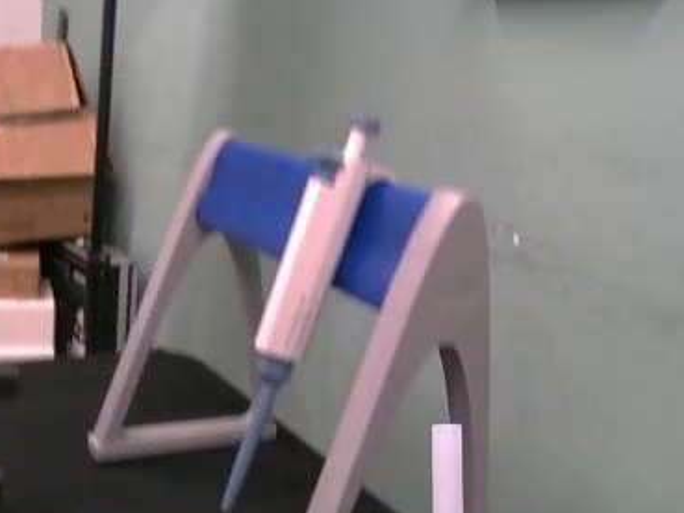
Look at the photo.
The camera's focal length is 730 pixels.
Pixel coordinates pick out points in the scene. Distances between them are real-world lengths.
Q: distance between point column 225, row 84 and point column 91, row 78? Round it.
0.9 metres
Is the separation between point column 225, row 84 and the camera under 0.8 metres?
no
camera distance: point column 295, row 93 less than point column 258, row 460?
no
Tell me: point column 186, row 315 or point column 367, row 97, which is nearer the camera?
point column 367, row 97
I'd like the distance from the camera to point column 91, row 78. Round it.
2.2 metres
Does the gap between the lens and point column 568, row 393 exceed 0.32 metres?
yes
